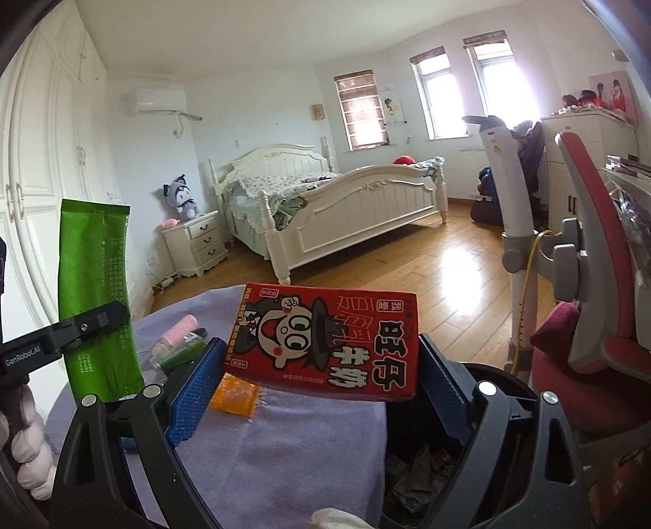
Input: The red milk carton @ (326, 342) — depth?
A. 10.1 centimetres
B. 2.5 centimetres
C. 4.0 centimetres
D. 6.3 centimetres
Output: A
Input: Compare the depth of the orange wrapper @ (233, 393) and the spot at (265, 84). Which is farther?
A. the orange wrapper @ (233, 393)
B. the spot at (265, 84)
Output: B
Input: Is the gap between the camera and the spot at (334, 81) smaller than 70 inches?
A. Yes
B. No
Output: B
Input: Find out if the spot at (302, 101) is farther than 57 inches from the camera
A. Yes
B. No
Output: A
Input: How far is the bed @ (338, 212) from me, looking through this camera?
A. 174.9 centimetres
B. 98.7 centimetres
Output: A
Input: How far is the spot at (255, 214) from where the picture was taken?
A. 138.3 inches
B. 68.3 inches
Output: B
